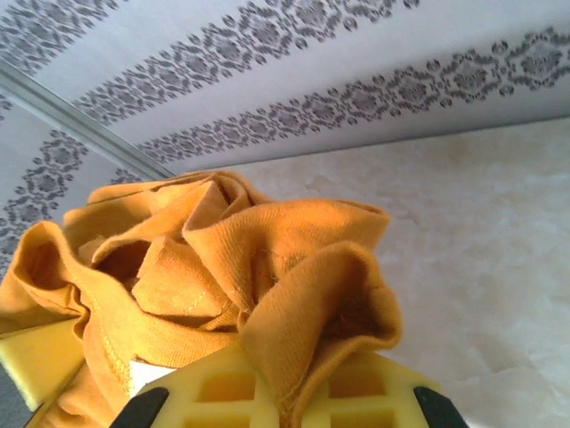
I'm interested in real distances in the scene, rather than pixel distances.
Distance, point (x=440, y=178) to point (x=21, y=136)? 66 cm
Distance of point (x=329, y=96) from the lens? 44 cm
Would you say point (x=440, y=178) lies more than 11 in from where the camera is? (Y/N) Y
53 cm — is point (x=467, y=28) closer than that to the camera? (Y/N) Y
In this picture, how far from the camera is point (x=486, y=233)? 35 cm
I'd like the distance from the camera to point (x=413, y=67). 37 cm
